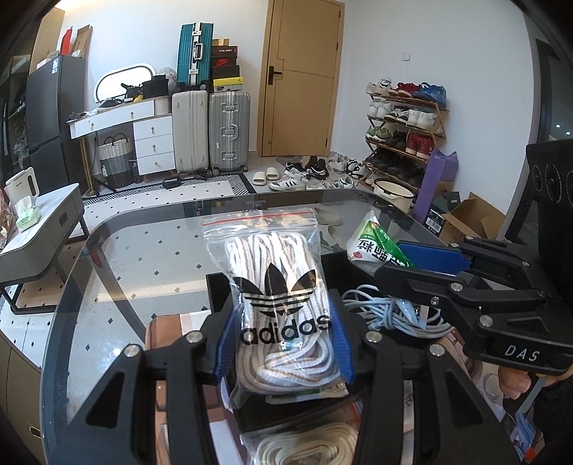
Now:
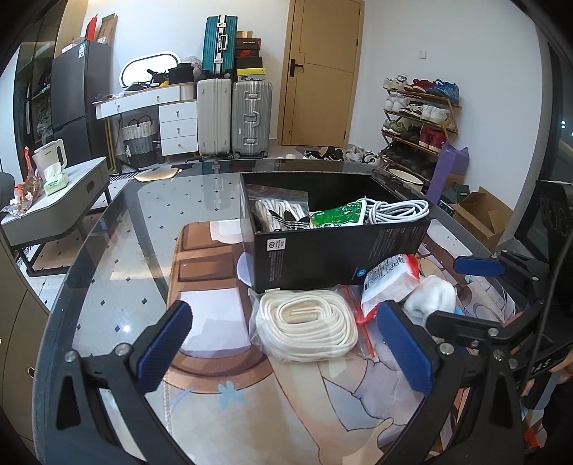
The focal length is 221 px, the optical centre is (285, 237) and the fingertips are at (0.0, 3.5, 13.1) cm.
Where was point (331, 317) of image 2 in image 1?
[336, 456]
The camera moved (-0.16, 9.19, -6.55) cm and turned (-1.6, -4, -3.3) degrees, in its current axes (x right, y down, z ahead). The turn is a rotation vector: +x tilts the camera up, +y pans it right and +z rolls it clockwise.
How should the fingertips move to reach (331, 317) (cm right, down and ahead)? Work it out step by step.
Match in image 1: (336, 456)
Lens distortion: too large to triangulate
Depth by eye ≈ 16.1 cm
Right of the camera ≈ 3.5 cm
Down from the camera ≈ 6.2 cm
Offset = (right, down, depth) - fingertips = (3.5, 6.2, 16.1) - (0.0, 3.5, 13.1) = (3.5, 2.7, 3.0) cm
If I closed now, would that point be between the fingertips? no
